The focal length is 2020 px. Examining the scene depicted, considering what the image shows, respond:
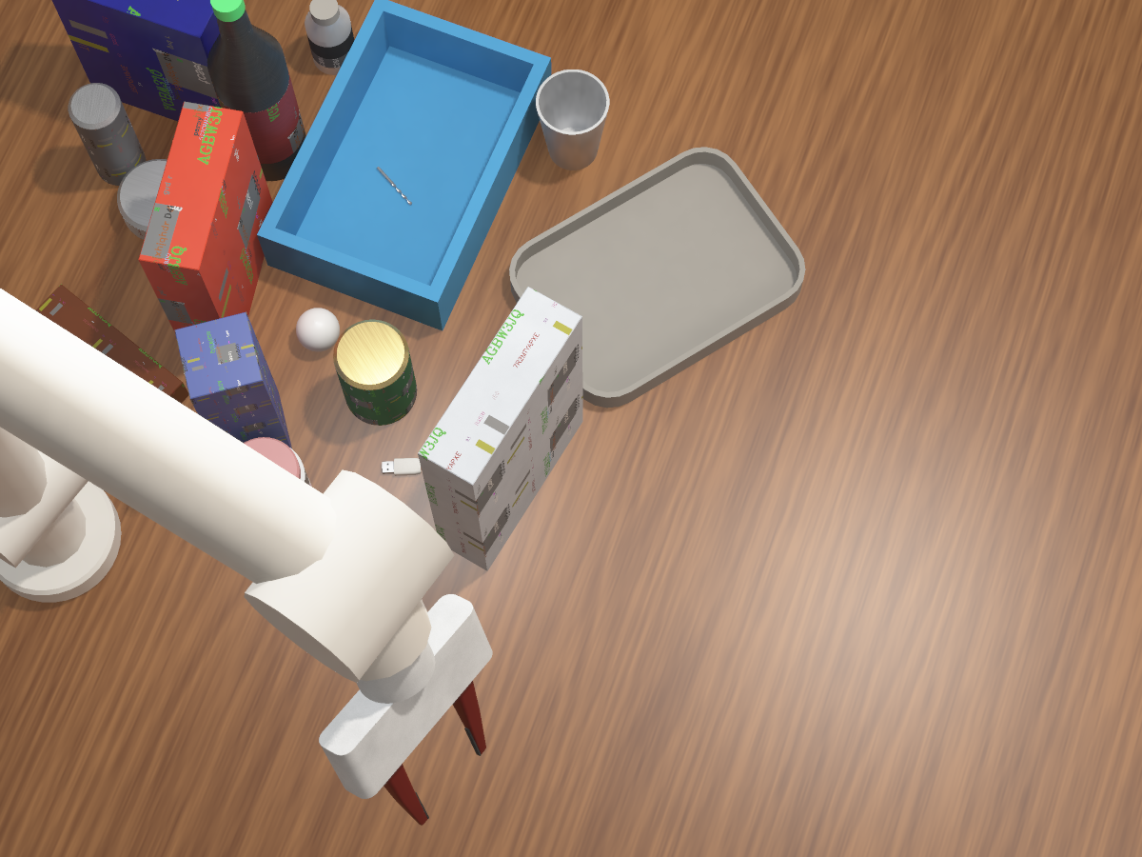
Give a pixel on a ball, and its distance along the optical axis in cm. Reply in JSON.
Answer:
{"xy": [318, 329], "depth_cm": 204.6}

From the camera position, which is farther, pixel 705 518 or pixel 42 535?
pixel 705 518

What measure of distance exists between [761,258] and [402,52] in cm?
45.6

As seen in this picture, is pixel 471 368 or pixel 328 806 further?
pixel 471 368

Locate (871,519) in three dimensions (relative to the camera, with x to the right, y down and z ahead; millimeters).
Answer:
(301, 91, 2019)

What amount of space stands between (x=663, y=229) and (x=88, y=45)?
625 millimetres

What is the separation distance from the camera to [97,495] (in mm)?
1996

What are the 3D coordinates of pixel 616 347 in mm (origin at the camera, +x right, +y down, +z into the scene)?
(47, -84, 2080)

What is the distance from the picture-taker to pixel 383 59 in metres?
2.20

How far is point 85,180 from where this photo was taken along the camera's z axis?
215.2 cm

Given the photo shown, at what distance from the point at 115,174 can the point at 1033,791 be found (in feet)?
3.69

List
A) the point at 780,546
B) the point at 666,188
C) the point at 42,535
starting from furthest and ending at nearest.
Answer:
the point at 666,188 → the point at 780,546 → the point at 42,535

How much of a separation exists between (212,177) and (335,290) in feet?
0.79

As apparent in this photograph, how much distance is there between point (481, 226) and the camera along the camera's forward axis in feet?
6.84

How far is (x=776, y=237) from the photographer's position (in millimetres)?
2114

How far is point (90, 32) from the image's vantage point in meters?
2.05

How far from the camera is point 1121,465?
2.04 meters

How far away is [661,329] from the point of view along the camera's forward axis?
208.6 centimetres
